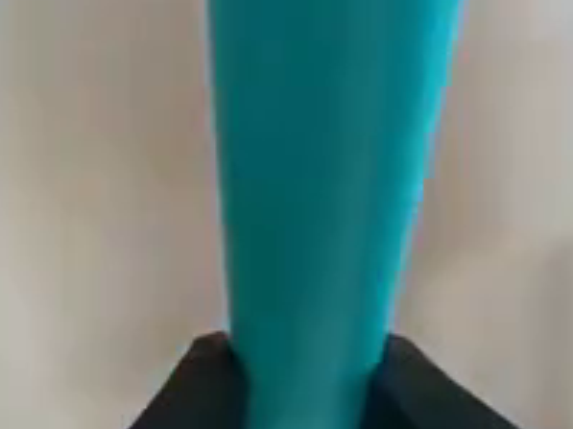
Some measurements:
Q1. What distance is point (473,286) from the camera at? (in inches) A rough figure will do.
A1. Around 9in

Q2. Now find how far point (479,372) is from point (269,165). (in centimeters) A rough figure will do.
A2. Around 17cm

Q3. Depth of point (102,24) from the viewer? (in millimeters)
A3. Around 186mm

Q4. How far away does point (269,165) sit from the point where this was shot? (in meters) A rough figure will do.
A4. Around 0.07m

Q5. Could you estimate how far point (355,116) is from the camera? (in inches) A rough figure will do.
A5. Around 3in

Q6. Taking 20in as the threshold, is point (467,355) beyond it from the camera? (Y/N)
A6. N

